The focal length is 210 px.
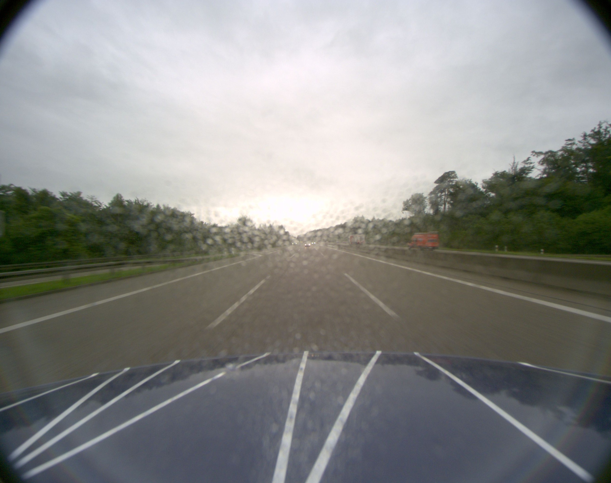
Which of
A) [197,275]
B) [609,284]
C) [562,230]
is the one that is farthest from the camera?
[562,230]

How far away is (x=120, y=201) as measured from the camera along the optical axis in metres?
44.9

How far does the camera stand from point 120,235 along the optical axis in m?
37.0

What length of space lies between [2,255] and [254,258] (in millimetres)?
20328

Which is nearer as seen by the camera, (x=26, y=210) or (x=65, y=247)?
(x=65, y=247)

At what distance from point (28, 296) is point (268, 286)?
793 centimetres

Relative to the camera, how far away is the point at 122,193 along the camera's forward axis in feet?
149

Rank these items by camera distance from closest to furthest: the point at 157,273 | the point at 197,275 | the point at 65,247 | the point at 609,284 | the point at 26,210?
the point at 609,284
the point at 197,275
the point at 157,273
the point at 65,247
the point at 26,210

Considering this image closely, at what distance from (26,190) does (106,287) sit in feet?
134

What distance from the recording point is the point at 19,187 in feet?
103

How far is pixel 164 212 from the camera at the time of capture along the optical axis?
46.7 m

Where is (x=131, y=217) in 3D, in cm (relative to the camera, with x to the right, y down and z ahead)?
(-3366, -513, 4122)

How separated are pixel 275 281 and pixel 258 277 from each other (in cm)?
141

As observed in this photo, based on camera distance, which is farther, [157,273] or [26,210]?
[26,210]

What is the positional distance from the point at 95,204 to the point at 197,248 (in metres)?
20.3

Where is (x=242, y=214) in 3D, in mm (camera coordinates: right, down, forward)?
(-17726, -8164, 59308)

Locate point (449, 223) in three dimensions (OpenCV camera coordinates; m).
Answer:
(44.72, -6.38, 67.33)

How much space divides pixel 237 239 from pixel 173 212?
16.4 meters

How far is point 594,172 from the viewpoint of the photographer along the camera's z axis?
4876cm

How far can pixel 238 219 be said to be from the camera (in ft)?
197

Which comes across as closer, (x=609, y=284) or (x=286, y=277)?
(x=609, y=284)

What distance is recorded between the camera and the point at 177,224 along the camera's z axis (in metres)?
47.7

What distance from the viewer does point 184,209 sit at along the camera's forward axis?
61286mm
